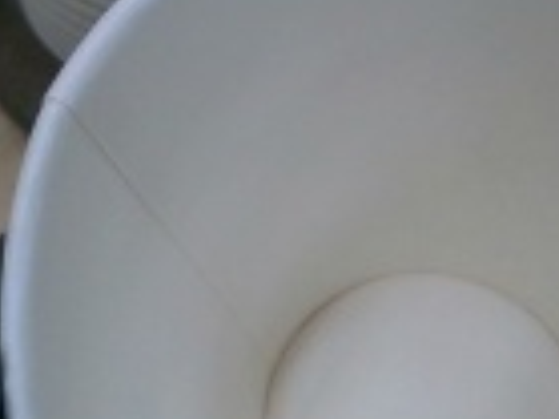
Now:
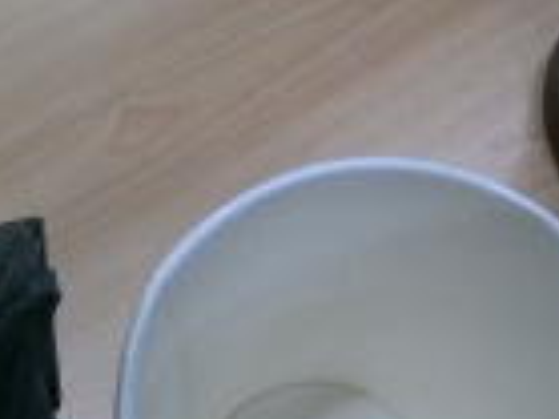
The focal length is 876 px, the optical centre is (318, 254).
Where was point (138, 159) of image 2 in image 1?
out of view
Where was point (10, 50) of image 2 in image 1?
out of view
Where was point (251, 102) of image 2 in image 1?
out of view
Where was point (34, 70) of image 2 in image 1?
out of view
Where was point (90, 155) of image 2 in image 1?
out of view
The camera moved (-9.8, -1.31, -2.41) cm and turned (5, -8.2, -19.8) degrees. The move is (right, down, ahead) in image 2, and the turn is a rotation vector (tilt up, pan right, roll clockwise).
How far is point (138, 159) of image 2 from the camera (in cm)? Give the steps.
Match in image 1: out of view, so can't triangulate
Depth ≈ 22.5 cm
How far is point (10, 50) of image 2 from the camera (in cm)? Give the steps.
Match in image 1: out of view, so can't triangulate
Depth ≈ 23.3 cm
